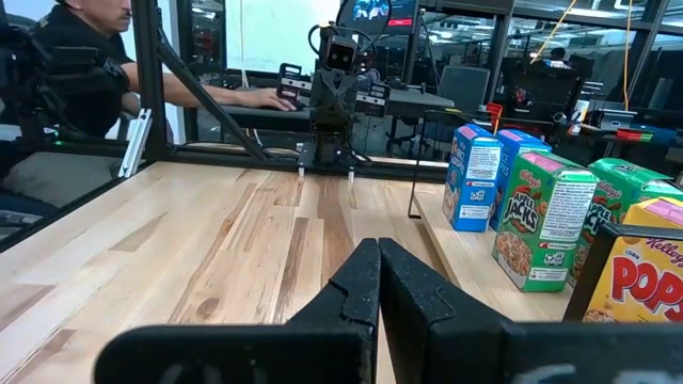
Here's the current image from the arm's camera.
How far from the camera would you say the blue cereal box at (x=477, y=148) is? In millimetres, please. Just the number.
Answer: 414
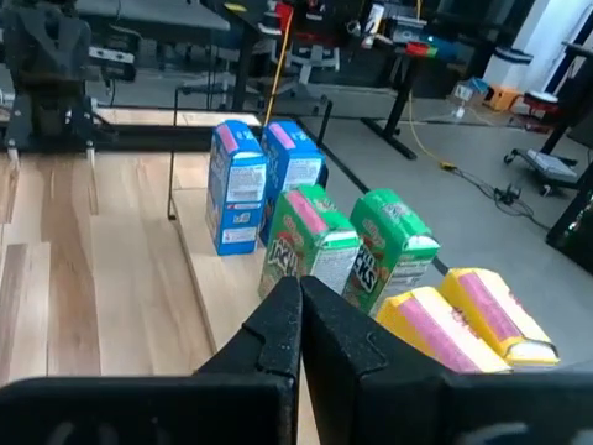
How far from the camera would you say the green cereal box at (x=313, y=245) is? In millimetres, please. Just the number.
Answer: 294
